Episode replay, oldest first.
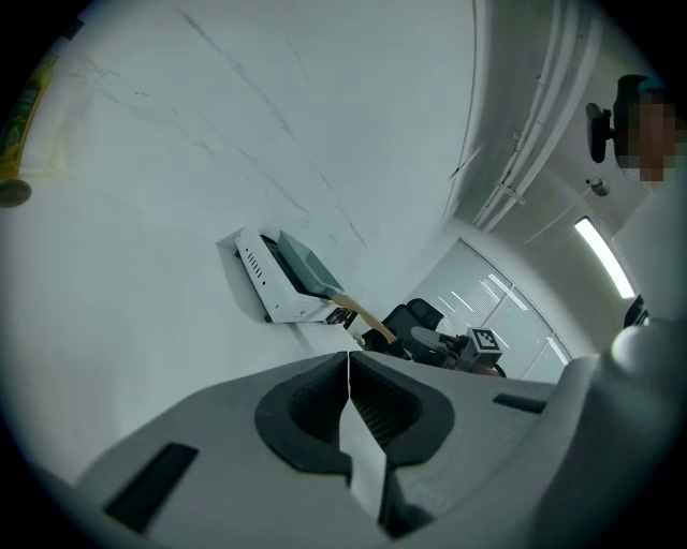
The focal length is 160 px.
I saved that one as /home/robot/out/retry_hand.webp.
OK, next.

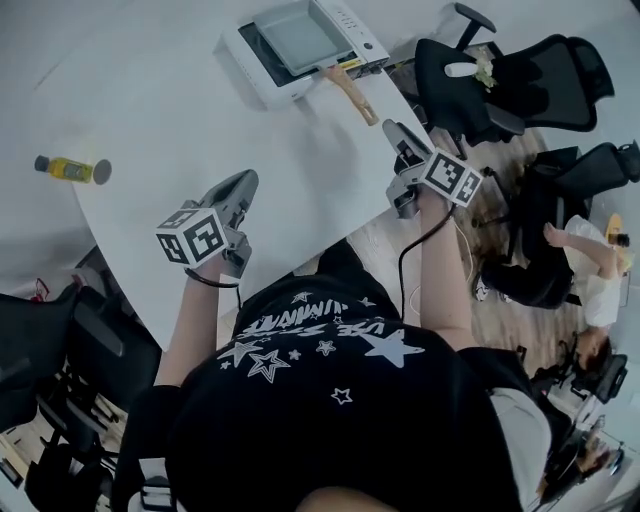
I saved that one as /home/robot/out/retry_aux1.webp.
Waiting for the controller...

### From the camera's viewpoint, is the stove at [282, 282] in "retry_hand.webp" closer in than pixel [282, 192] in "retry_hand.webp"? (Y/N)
Y.

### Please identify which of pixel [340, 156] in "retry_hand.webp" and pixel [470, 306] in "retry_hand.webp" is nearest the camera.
That would be pixel [340, 156] in "retry_hand.webp".

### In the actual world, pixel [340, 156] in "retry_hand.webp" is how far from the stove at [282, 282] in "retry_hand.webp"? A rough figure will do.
Around 0.4 meters.

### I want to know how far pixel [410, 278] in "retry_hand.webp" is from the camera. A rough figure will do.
2.3 meters or so.

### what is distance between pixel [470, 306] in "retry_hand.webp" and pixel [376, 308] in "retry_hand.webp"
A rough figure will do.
About 1.4 meters apart.

